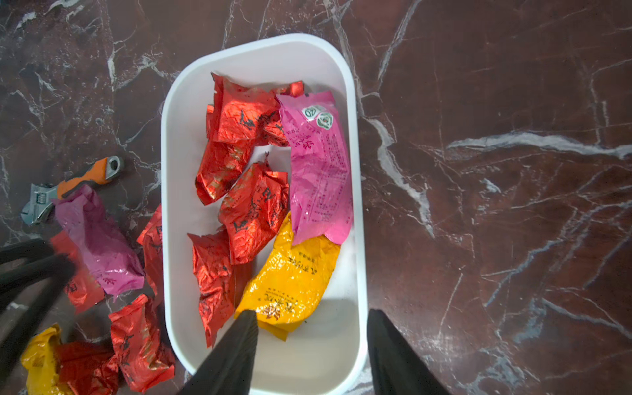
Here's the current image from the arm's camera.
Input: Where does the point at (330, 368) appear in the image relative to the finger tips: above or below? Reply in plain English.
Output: The point at (330, 368) appears below the finger tips in the image.
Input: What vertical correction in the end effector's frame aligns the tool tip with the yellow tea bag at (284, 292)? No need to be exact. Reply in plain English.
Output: It's 7 cm down.
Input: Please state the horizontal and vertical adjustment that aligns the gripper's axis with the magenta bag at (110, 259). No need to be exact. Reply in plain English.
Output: Go 22 cm left and 8 cm down.
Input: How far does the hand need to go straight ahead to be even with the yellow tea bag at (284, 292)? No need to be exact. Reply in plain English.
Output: Looks like 7 cm.
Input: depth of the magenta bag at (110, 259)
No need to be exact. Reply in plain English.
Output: I'd estimate 25 cm.
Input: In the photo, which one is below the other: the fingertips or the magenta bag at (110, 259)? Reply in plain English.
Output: The fingertips appear below the magenta bag at (110, 259) in the photo.
